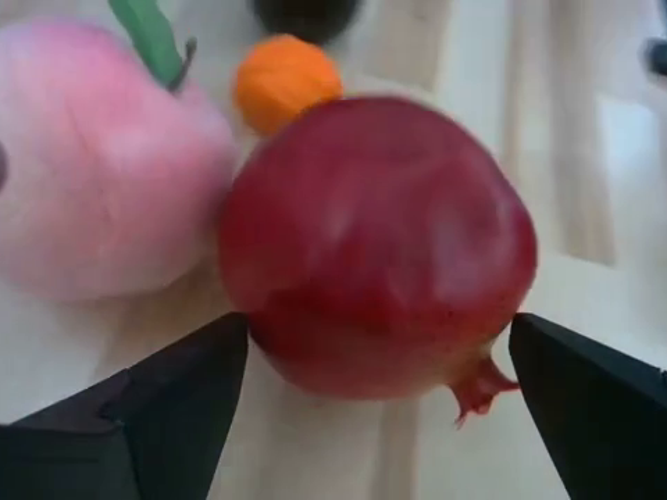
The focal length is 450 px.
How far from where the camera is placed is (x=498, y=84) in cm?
23.3

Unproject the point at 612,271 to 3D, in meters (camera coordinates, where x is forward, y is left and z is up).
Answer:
(0.184, -0.117, -0.009)

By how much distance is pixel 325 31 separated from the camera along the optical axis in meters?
0.213

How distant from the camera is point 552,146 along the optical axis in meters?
0.215

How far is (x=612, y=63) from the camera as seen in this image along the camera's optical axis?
25.7 cm

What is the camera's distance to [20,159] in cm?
9.2

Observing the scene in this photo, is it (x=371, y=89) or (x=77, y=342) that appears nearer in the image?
(x=77, y=342)

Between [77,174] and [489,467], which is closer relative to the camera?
[77,174]

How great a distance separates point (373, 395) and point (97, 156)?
0.258ft

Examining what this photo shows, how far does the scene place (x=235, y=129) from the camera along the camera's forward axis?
0.194 meters

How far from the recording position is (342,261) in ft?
0.283

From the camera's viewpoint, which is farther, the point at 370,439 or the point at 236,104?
the point at 236,104

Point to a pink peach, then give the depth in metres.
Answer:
(93, 181), 0.094 metres

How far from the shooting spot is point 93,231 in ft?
0.322

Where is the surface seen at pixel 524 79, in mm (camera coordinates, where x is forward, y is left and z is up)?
(238, -102, 91)

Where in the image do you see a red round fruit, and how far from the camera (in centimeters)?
(377, 250), 8.5 centimeters

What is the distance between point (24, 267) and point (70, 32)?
0.174 feet

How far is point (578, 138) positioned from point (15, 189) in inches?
9.09

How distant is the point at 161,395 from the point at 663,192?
23.9cm
